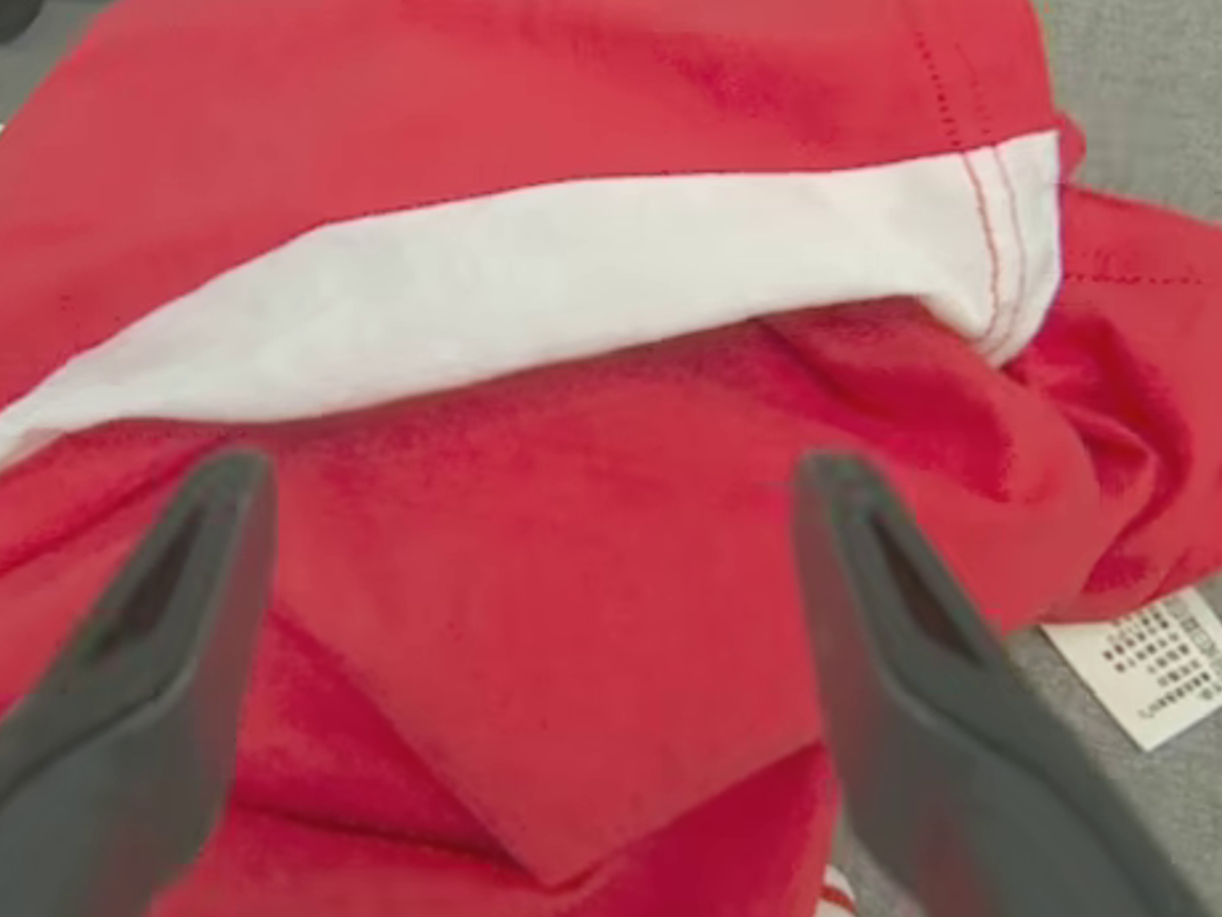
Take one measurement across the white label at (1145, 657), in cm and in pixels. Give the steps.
Physical size ≈ 2.6 cm
Edge pixels: (1094, 696), (1209, 610)
Size in the image = √((1209 − 1094)² + (696 − 610)²) = 144 px
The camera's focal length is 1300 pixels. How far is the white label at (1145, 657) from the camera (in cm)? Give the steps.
Depth = focal length × physical size / size in the image = 1300 × 2.6 / 144 = 23.5 cm
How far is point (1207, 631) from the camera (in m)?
0.23
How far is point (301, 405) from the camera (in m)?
0.19
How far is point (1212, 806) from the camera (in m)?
0.22
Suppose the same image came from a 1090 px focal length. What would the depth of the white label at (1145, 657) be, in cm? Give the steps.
Depth = focal length × physical size / size in the image = 1090 × 2.6 / 144 = 19.7 cm
